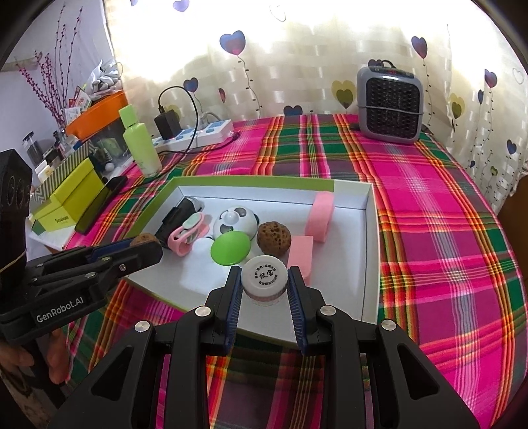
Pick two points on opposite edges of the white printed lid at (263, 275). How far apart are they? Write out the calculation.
Real size ≈ 2.7 cm
Edge pixels: (260, 255), (269, 302)
Size in pixels = √((269 - 260)² + (302 - 255)²) = 48 px
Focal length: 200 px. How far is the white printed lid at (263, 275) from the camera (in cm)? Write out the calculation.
Depth = focal length × real size / size in pixels = 200 × 2.7 / 48 = 11.2 cm
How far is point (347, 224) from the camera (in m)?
0.185
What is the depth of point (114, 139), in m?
0.450
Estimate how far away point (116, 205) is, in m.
0.317
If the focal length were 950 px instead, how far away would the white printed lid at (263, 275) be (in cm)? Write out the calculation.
Depth = focal length × real size / size in pixels = 950 × 2.7 / 48 = 53.4 cm
